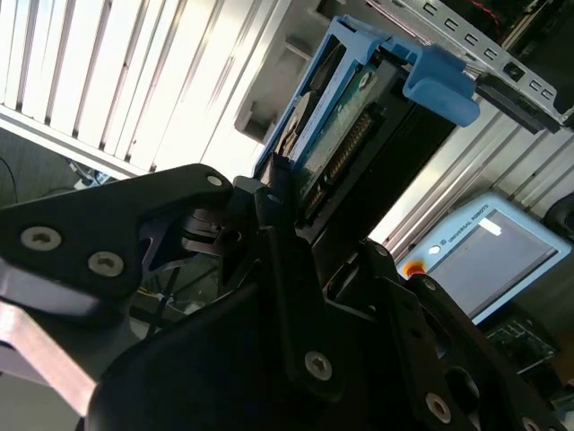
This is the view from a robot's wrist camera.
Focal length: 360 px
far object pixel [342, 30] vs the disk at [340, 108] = pixel [342, 30]
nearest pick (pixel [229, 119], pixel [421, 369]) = pixel [421, 369]
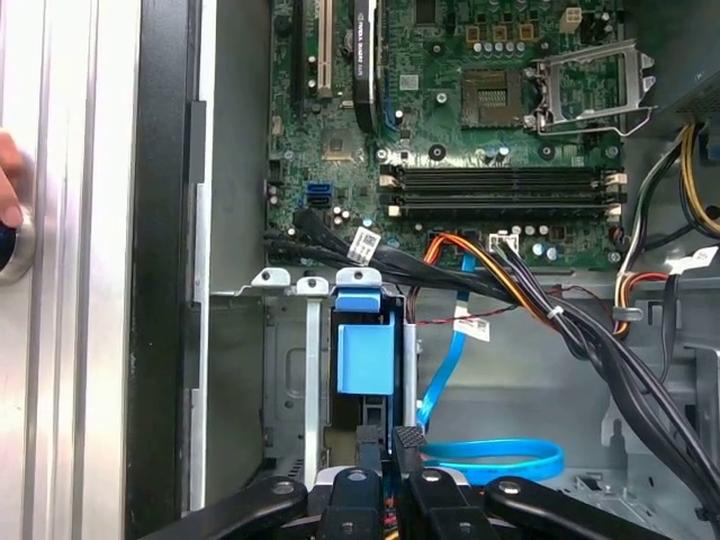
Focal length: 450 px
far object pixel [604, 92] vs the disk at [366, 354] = pixel [604, 92]
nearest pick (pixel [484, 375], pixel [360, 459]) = pixel [360, 459]
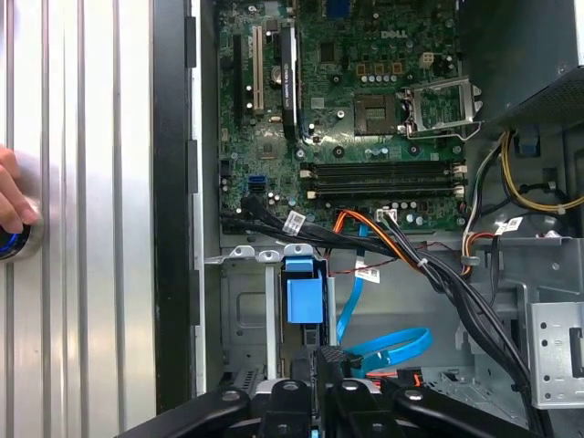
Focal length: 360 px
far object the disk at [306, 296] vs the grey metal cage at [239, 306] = grey metal cage
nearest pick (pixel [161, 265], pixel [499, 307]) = pixel [161, 265]
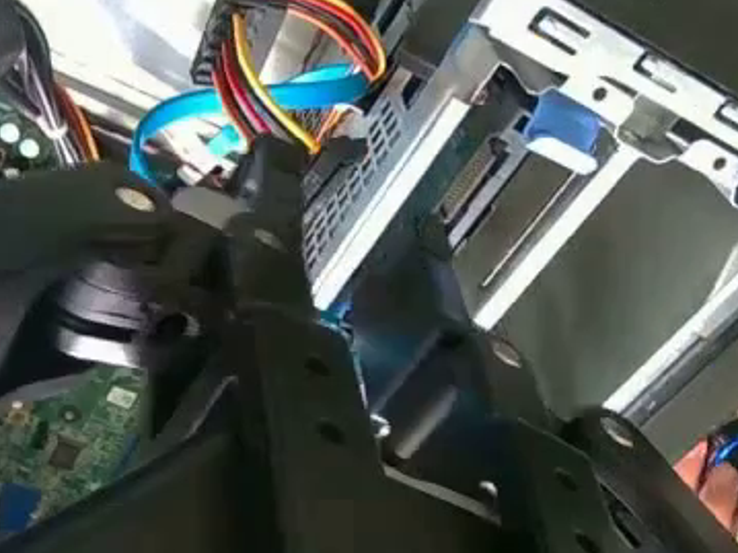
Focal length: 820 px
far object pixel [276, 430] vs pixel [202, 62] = pixel [202, 62]
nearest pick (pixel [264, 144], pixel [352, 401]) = pixel [352, 401]
